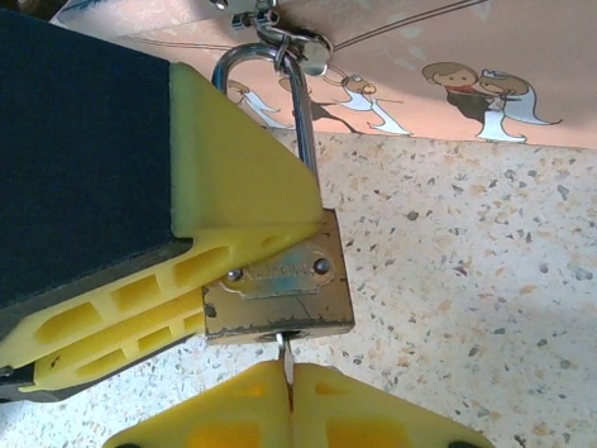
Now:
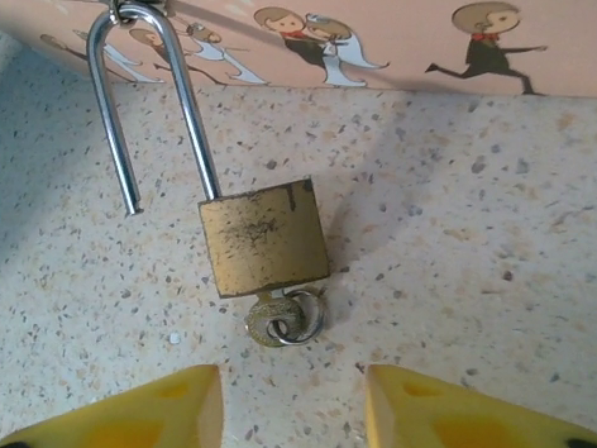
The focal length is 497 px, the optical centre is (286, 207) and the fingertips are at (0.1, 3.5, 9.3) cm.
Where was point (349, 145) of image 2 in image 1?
[501, 201]
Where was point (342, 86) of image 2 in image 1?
[495, 140]
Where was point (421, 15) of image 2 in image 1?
out of view
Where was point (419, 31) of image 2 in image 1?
out of view
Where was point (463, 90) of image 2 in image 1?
out of view
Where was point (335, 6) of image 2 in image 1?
[520, 63]
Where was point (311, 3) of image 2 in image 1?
[494, 59]
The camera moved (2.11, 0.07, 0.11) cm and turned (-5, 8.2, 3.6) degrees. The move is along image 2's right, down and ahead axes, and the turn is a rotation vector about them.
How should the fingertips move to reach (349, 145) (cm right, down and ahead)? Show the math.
Same point in image 1: (501, 201)
Lens distortion: small
With the camera's turn undone = (501, 201) rotated by (5, -8.2, -3.6) degrees = (420, 148)
Parallax in x = 420 − 349 = 71 px
Pixels from centre = 420 − 286 = 134 px
Depth = (focal length × move right − pixels from centre × move ahead) / parallax = (497 × 2.11 − 134 × 0.11) / 71 = (1048.67 − 14.74) / 71 = 1033.93 / 71 = 14.6 cm
Right of the camera = (x − centre x) × depth / focal length = (349 − 286) × 14.6 / 497 = 1.9 cm
Down from the camera = (y − centre y) × depth / focal length = (145 − 207) × 14.6 / 497 = -1.8 cm
From the fingertips = (right, down, depth) − fingertips = (1.9, -1.8, 14.6) − (0.1, 3.5, 9.3) = (1.8, -5.3, 5.3) cm
Between the fingers? no
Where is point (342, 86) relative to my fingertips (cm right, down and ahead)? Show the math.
Same point in image 1: (495, 140)
Lens distortion: small
With the camera's turn undone = (495, 140) rotated by (5, -8.2, -3.6) degrees = (412, 89)
Parallax in x = 412 − 342 = 70 px
Pixels from centre = 412 − 286 = 126 px
Depth = (focal length × move right − pixels from centre × move ahead) / parallax = (497 × 2.11 − 126 × 0.11) / 70 = (1048.67 − 13.86) / 70 = 1034.81 / 70 = 14.8 cm
Right of the camera = (x − centre x) × depth / focal length = (342 − 286) × 14.8 / 497 = 1.7 cm
Down from the camera = (y − centre y) × depth / focal length = (86 − 207) × 14.8 / 497 = -3.6 cm
From the fingertips = (right, down, depth) − fingertips = (1.7, -3.6, 14.8) − (0.1, 3.5, 9.3) = (1.6, -7.1, 5.5) cm
Between the fingers? no
